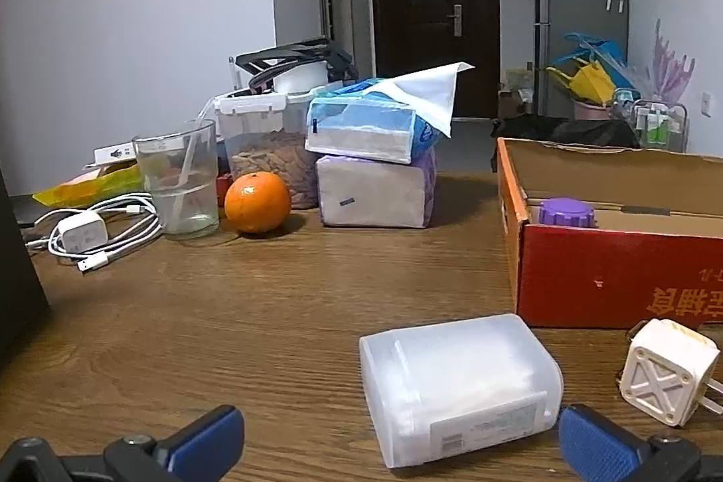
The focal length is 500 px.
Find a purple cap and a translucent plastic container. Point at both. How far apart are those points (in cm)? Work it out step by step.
Purple cap: at (558, 210), depth ~ 43.4 cm
Translucent plastic container: at (455, 388), depth ~ 20.6 cm
Difference across the image ~ 16.4 cm
Depth difference = 43.4 - 20.6 = 22.8 cm
Straight-line distance = sqrt(difference across the image**2 + depth difference**2) = sqrt(16.4**2 + 22.8**2) = 28.1 cm
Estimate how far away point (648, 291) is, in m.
0.282
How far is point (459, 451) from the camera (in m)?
0.211
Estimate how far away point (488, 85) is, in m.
4.363
